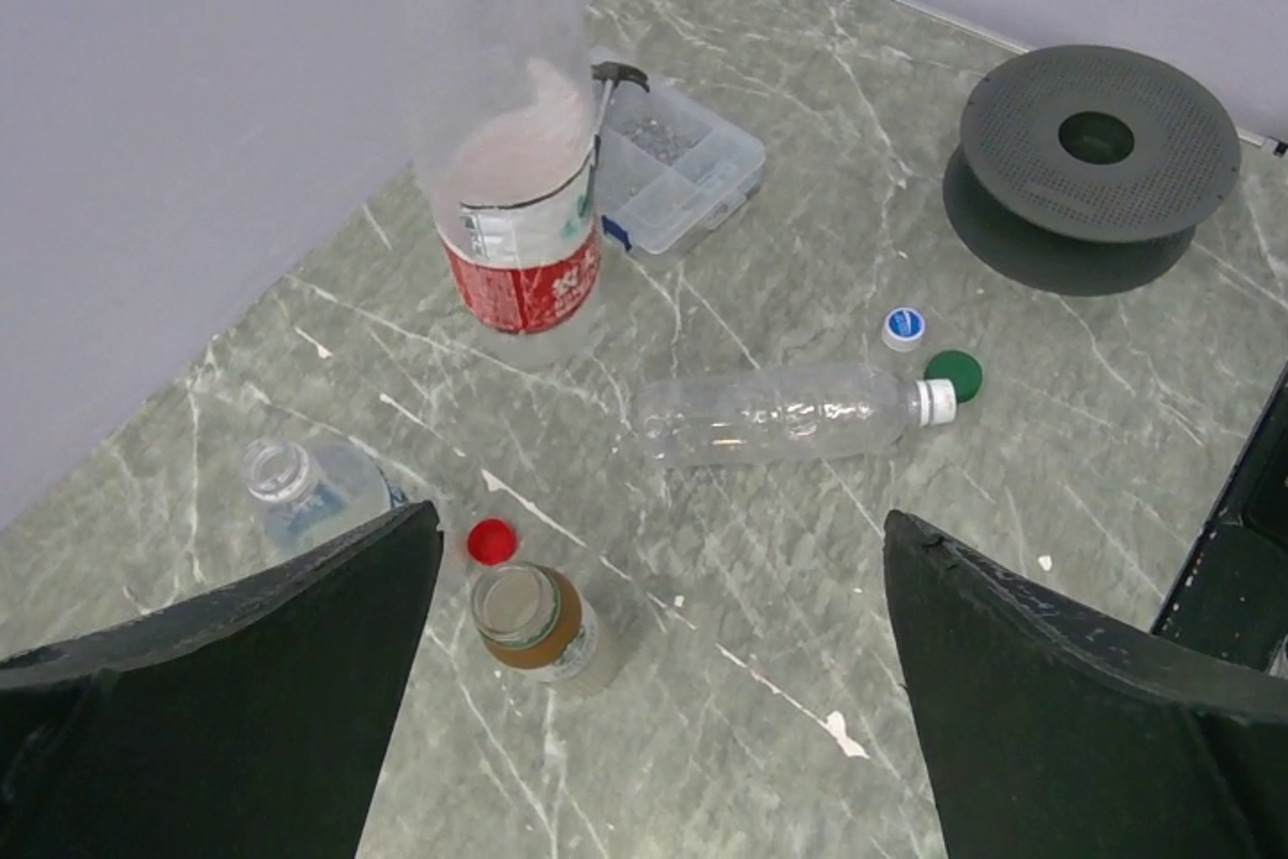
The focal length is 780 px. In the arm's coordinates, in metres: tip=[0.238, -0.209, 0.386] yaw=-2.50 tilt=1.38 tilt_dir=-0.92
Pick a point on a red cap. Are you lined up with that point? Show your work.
Red cap: at (489, 541)
Spot straight below the gripper: (728, 744)
Error right in the picture ~ -0.166 m
Error up in the picture ~ 0.132 m
Picture right, in the arm's axes = (cos(yaw), sin(yaw)) = (cos(-2.50), sin(-2.50)) = (-0.801, -0.598)
Picture up, in the arm's axes = (-sin(yaw), cos(yaw)) = (0.598, -0.801)
Move = error right * picture right + error up * picture up = -0.166 * (-0.801, -0.598) + 0.132 * (0.598, -0.801) = (0.212, -0.006) m
New position = tip + move = (0.238, -0.209) + (0.212, -0.006) = (0.450, -0.215) m
Distance to move = sqrt(0.212**2 + (-0.006)**2) = 0.212 m
Lined up (within 0.02 m)? 0.212 >= 0.02, so no
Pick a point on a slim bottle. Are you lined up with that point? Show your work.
Slim bottle: at (832, 410)
Spot straight below the gripper: (728, 744)
Error right in the picture ~ 0.078 m
Error up in the picture ~ 0.216 m
Picture right, in the arm's axes = (cos(yaw), sin(yaw)) = (cos(-2.50), sin(-2.50)) = (-0.801, -0.598)
Picture up, in the arm's axes = (-sin(yaw), cos(yaw)) = (0.598, -0.801)
Move = error right * picture right + error up * picture up = 0.078 * (-0.801, -0.598) + 0.216 * (0.598, -0.801) = (0.067, -0.220) m
New position = tip + move = (0.238, -0.209) + (0.067, -0.220) = (0.305, -0.429) m
Distance to move = sqrt(0.067**2 + (-0.220)**2) = 0.230 m
Lined up (within 0.02 m)? 0.230 >= 0.02, so no
